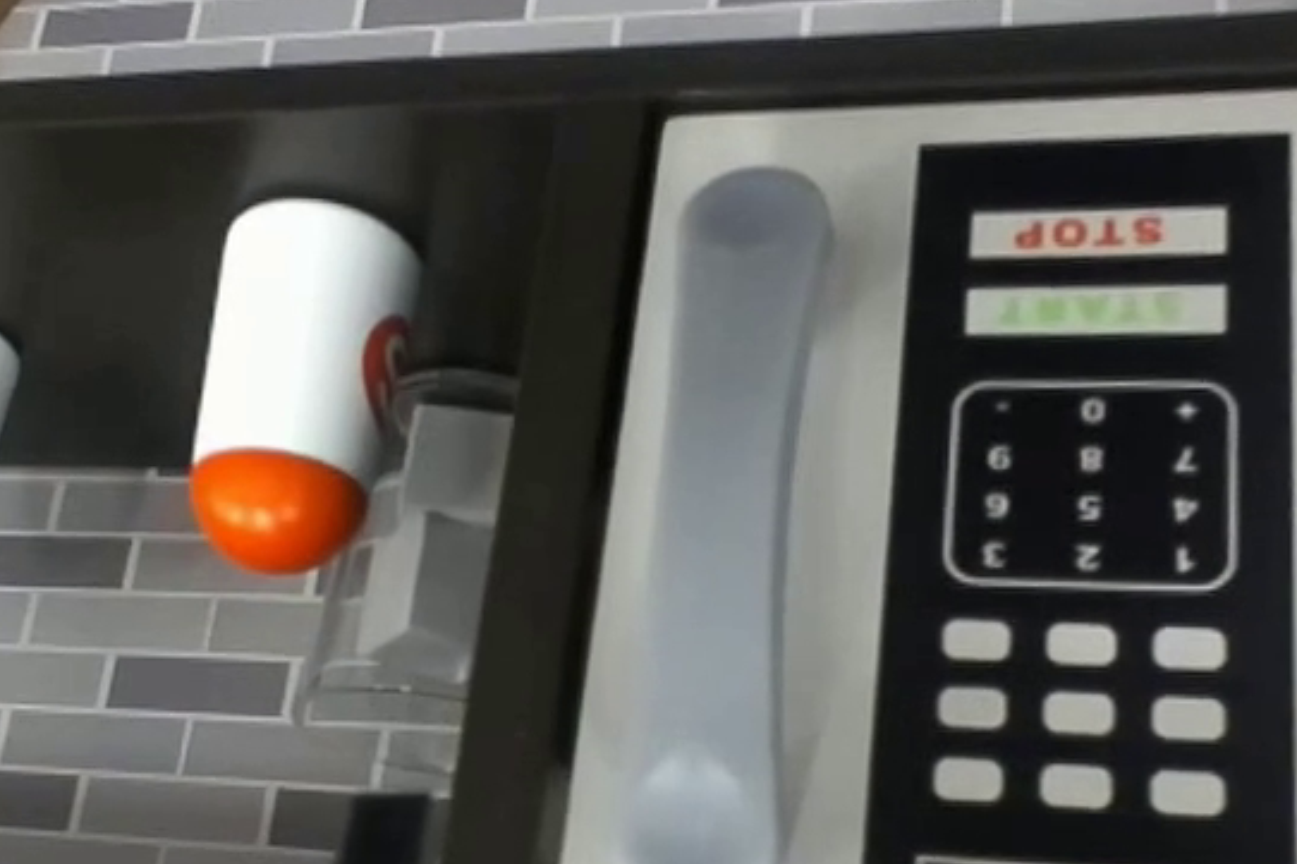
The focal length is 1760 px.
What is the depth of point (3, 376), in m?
0.35
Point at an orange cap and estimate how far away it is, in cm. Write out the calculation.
Position in the image: (276, 506)
Edges: (195, 510), (364, 510)
Apparent size = 364 - 195 = 169 px
True size: about 2.7 cm
Depth = focal length * true size / apparent size = 1760 * 2.7 / 169 = 28.1 cm
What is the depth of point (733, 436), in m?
0.21
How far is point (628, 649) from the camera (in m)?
0.23
